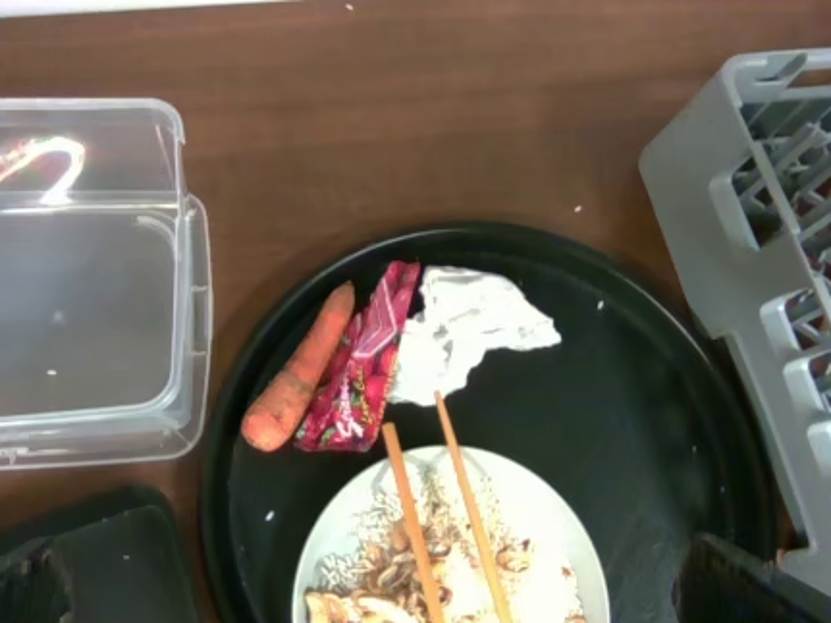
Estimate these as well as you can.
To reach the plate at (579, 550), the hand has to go right.
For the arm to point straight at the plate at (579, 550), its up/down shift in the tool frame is 8.2 in down.
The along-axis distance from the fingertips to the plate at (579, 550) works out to 8.7 in.
